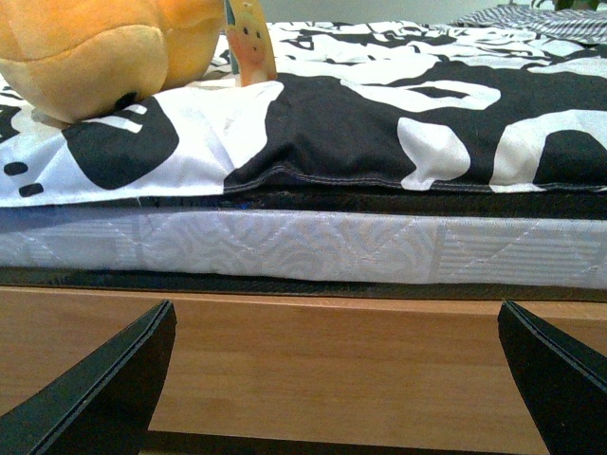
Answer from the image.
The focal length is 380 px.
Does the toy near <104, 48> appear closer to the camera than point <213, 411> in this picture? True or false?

True.

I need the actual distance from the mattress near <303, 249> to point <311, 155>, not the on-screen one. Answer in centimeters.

About 6.4 cm.

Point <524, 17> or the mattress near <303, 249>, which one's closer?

The mattress near <303, 249>.

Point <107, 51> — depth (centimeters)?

About 23.9 cm.

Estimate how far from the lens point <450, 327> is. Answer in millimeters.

About 254 mm.

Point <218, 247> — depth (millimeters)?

About 261 mm.

